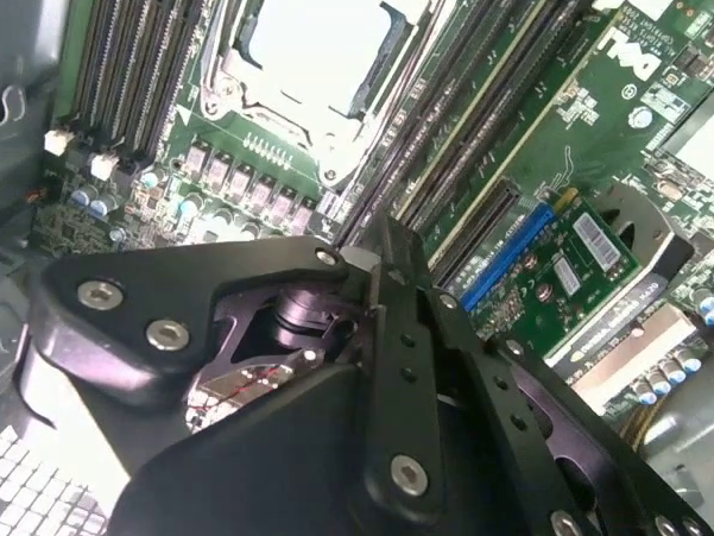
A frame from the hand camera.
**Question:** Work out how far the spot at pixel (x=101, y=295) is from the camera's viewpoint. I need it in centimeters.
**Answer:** ~7.3 cm.

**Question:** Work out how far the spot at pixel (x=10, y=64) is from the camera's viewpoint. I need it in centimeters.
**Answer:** ~17.6 cm.

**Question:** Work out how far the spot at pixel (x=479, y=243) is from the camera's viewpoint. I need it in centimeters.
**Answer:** ~21.1 cm.

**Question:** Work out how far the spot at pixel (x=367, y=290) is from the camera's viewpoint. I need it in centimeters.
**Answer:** ~12.3 cm.

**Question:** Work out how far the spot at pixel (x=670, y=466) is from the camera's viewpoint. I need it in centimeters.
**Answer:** ~22.5 cm.

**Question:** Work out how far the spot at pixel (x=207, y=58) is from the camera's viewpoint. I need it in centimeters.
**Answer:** ~18.4 cm.

